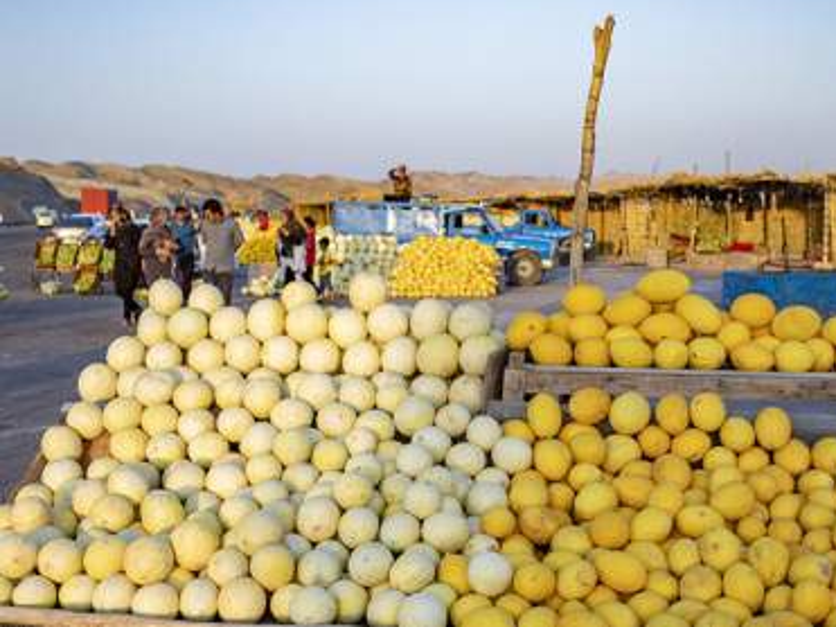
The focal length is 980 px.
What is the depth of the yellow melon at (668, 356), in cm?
437.1
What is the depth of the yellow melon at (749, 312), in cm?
459.8
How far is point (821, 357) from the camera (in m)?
4.410
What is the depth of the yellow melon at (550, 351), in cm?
448.0
